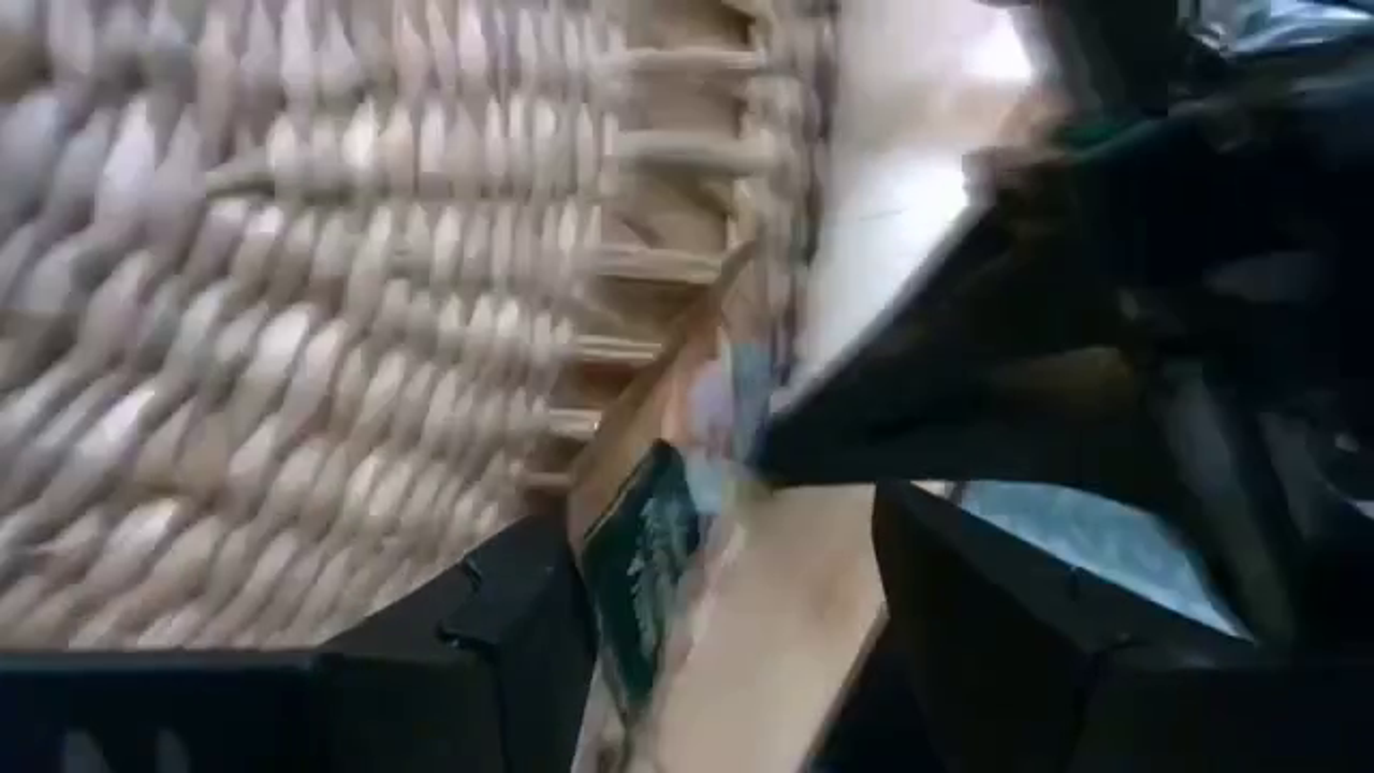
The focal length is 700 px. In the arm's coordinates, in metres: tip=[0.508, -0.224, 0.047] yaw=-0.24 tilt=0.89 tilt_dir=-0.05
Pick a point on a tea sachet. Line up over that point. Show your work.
Tea sachet: at (645, 546)
Going straight down, the gripper lands at: (683, 492)
Offset right in the image ≈ -0.010 m
Offset up in the image ≈ -0.007 m
Image right, in the arm's axes = (cos(yaw), sin(yaw)) = (cos(-0.24), sin(-0.24)) = (0.971, -0.238)
Image up, in the arm's axes = (-sin(yaw), cos(yaw)) = (0.238, 0.971)
Move = offset right * image right + offset up * image up = -0.010 * (0.971, -0.238) + (-0.007) * (0.238, 0.971) = (-0.011, -0.004) m
New position = tip + move = (0.508, -0.224) + (-0.011, -0.004) = (0.497, -0.228) m
Distance to move = sqrt((-0.011)^2 + (-0.004)^2) = 0.012 m
Lined up before moving (within 0.02 m)? 0.012 < 0.02, so yes
